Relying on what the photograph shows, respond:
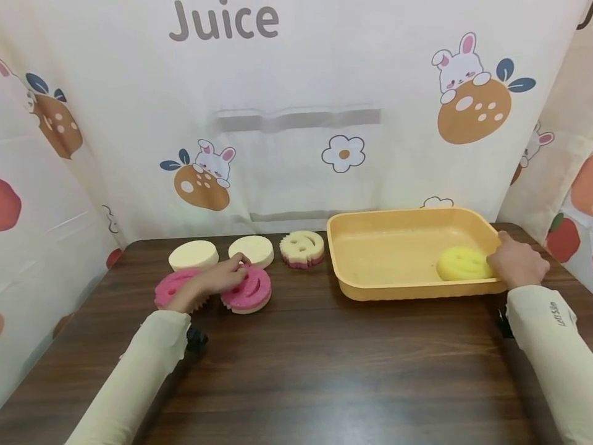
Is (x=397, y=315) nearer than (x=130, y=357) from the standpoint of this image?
No

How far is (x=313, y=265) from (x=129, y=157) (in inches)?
18.28

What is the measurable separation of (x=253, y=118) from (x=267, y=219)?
27.2 cm

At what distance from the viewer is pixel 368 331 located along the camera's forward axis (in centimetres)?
49.6

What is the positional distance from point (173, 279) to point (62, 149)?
0.368 m

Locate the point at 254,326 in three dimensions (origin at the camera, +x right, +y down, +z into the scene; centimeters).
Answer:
(-7.7, 20.9, 52.3)

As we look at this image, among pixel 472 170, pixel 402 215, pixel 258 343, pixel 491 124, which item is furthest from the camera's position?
pixel 402 215

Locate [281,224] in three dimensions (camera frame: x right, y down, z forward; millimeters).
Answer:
(-37, 5, 718)

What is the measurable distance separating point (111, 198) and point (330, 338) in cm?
58.7

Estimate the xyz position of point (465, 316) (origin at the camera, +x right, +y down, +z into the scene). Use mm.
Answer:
(306, 188, 510)

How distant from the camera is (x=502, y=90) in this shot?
50.7 centimetres

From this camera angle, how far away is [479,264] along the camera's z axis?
0.553m

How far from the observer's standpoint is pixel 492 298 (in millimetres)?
520

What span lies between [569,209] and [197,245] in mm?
787

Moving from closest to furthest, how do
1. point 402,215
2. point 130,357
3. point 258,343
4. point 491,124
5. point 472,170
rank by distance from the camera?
1. point 130,357
2. point 258,343
3. point 491,124
4. point 472,170
5. point 402,215

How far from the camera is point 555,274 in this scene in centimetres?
56.9

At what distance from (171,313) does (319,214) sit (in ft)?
1.305

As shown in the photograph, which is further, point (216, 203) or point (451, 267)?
point (216, 203)

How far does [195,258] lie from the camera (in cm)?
64.6

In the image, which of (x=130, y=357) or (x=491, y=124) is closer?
(x=130, y=357)

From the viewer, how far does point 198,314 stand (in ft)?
1.880

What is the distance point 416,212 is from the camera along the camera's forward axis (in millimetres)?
683

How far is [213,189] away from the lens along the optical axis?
2.090 feet
